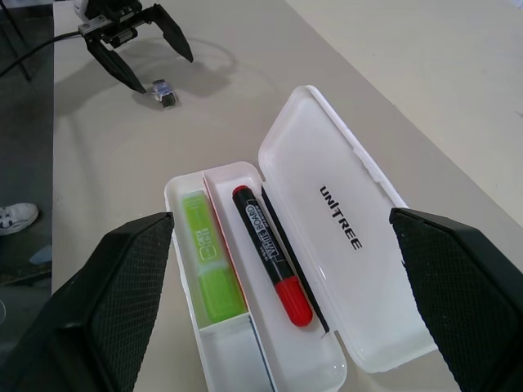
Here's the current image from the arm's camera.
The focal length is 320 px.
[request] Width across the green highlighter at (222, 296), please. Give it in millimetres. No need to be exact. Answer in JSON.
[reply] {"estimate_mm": 24}
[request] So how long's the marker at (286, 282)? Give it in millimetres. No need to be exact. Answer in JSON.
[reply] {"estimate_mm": 124}
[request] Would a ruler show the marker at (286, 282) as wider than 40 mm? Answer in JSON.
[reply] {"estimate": false}
